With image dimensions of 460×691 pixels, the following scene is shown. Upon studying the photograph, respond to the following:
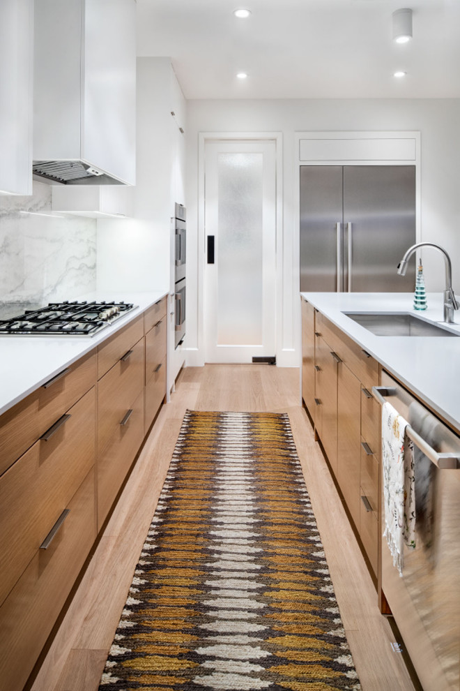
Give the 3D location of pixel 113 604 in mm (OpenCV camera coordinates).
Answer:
(-378, 842, 1869)

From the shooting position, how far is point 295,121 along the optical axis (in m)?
5.46

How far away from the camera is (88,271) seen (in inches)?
159

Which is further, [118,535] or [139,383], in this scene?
[139,383]

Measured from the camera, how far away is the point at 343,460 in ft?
8.03

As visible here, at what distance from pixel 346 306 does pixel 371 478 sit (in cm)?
141

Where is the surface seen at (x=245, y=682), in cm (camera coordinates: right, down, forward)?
(4, 89, 152)

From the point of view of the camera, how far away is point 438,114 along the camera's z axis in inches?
213

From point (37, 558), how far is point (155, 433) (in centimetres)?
221

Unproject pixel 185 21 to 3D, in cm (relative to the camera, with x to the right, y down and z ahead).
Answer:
(-27, -199, 353)

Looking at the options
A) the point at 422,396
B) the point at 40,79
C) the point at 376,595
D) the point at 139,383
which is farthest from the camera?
the point at 139,383

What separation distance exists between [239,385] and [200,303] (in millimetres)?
1101

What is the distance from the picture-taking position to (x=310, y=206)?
554 centimetres

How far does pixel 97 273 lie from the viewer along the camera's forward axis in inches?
168

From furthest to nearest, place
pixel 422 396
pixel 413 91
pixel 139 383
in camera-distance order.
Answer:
pixel 413 91, pixel 139 383, pixel 422 396

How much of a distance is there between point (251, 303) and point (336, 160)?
158 cm

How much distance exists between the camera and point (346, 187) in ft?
18.1

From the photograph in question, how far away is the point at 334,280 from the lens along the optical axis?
5.60 meters

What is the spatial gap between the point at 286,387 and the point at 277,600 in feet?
9.99

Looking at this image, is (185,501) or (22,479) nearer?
(22,479)

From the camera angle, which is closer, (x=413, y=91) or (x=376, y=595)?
(x=376, y=595)

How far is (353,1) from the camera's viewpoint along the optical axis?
3271 mm

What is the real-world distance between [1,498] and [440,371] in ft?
3.65
